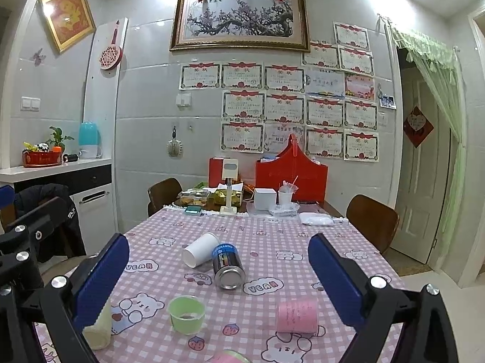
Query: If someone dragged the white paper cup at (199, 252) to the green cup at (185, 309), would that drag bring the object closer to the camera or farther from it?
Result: Closer.
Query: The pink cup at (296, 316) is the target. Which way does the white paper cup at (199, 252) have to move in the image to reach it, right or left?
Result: Right.
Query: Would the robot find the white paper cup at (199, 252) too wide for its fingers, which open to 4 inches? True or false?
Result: False.
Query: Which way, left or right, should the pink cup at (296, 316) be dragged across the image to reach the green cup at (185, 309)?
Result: Left.
